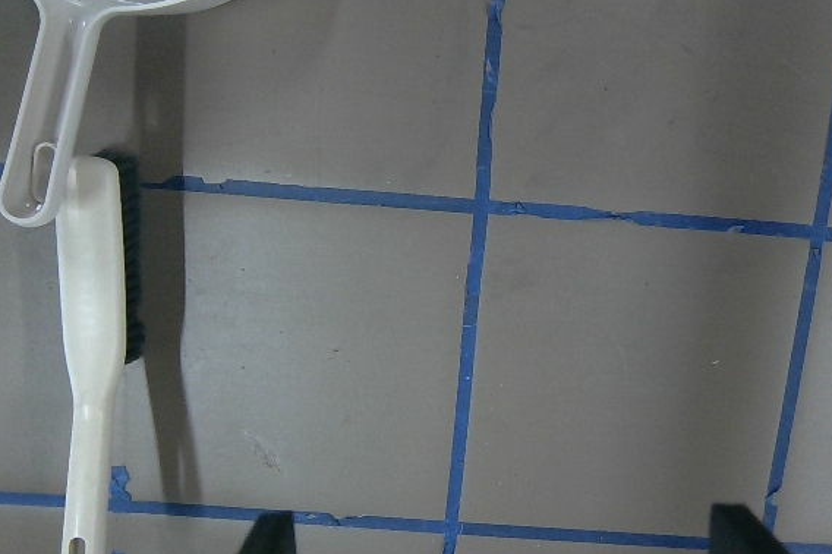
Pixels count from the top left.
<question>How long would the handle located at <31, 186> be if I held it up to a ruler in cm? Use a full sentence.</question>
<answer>The longest measurement of the handle located at <31, 186> is around 13.0 centimeters.</answer>
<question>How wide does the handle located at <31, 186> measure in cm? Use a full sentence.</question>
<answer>The real-world width of the handle located at <31, 186> is close to 3.1 centimeters.</answer>
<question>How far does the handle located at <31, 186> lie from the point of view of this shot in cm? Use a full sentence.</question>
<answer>The range from the camera to the handle located at <31, 186> is 38.0 centimeters.</answer>
